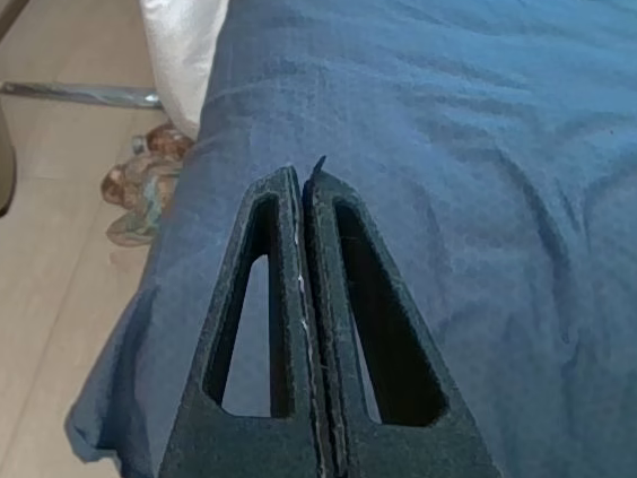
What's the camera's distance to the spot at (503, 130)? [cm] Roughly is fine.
41 cm from the camera.
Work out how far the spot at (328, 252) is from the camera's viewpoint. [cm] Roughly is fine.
11 cm from the camera.
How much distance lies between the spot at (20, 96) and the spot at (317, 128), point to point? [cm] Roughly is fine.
Around 98 cm.
